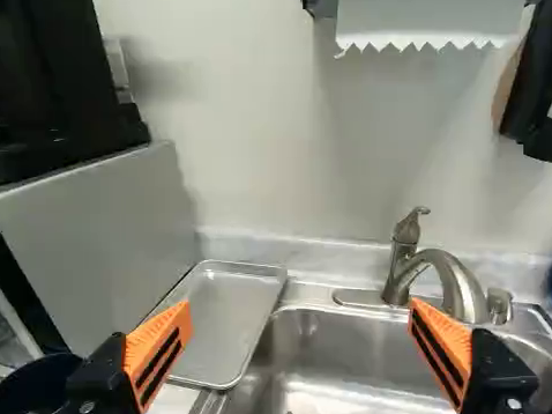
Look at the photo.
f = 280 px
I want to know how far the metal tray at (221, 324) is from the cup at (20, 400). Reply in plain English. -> Best guess: 0.288 metres.
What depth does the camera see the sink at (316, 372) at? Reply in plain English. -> Its depth is about 0.549 metres.
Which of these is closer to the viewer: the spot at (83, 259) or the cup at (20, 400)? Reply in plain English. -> The cup at (20, 400) is nearer the lens.
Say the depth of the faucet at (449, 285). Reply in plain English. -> About 0.310 metres.
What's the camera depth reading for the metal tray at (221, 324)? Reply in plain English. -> Estimated at 0.502 metres.
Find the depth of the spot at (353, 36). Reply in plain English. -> The spot at (353, 36) sits about 0.314 metres away.
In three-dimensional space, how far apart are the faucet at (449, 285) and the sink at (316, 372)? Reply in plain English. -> Straight line: 0.381 metres.
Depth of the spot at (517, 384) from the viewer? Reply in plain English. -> Somewhere near 0.088 metres.
